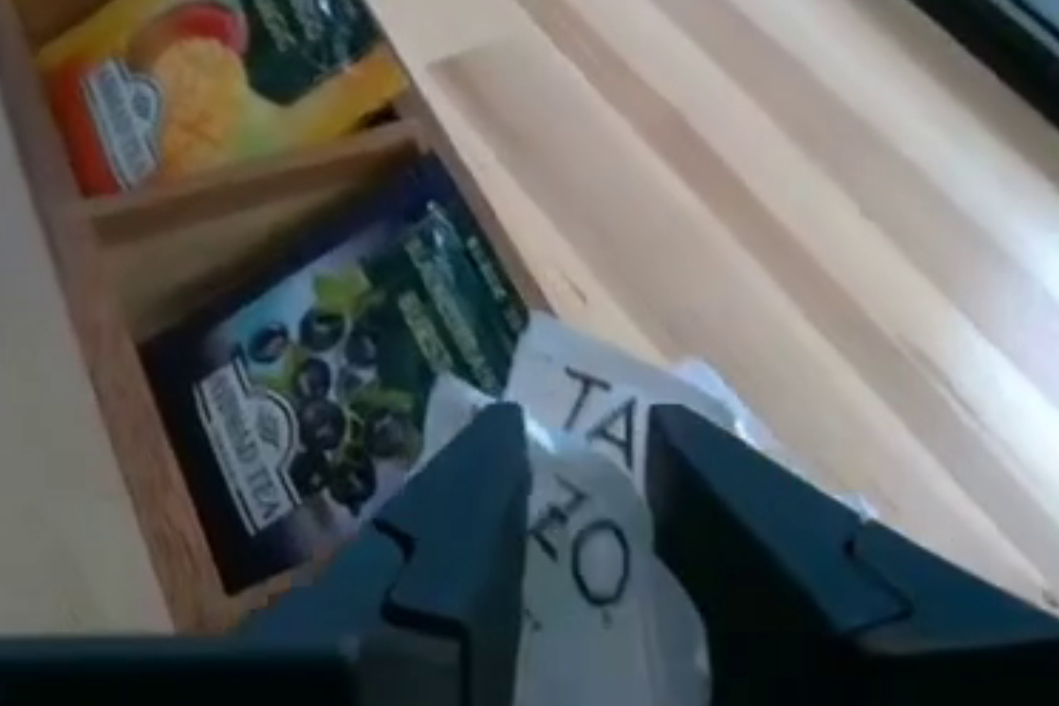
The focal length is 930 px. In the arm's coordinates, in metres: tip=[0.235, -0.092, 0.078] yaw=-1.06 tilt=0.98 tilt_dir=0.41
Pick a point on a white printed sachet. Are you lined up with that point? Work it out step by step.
White printed sachet: pixel (596, 513)
Spot straight below the gripper: (603, 437)
Gap right in the picture ≈ -0.003 m
Gap up in the picture ≈ -0.012 m
Picture right, in the arm's axes = (cos(yaw), sin(yaw)) = (cos(-1.06), sin(-1.06)) = (0.489, -0.872)
Picture up, in the arm's axes = (-sin(yaw), cos(yaw)) = (0.872, 0.489)
Move = gap right × picture right + gap up × picture up = -0.003 × (0.489, -0.872) + (-0.012) × (0.872, 0.489) = (-0.012, -0.003) m
Goal = tip + move = (0.235, -0.092) + (-0.012, -0.003) = (0.223, -0.095) m
Distance to move = √((-0.012)² + (-0.003)²) = 0.012 m
Lined up (within 0.02 m)? 0.012 < 0.02, so yes
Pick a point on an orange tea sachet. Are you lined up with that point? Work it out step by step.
Orange tea sachet: pixel (197, 52)
Spot straight below the gripper: (603, 437)
Gap right in the picture ≈ -0.073 m
Gap up in the picture ≈ 0.109 m
Picture right, in the arm's axes = (cos(yaw), sin(yaw)) = (cos(-1.06), sin(-1.06)) = (0.489, -0.872)
Picture up, in the arm's axes = (-sin(yaw), cos(yaw)) = (0.872, 0.489)
Move = gap right × picture right + gap up × picture up = -0.073 × (0.489, -0.872) + 0.109 × (0.872, 0.489) = (0.059, 0.117) m
Goal = tip + move = (0.235, -0.092) + (0.059, 0.117) = (0.294, 0.025) m
Distance to move = √(0.059² + 0.117²) = 0.131 m
Lined up (within 0.02 m)? 0.131 ≥ 0.02, so no
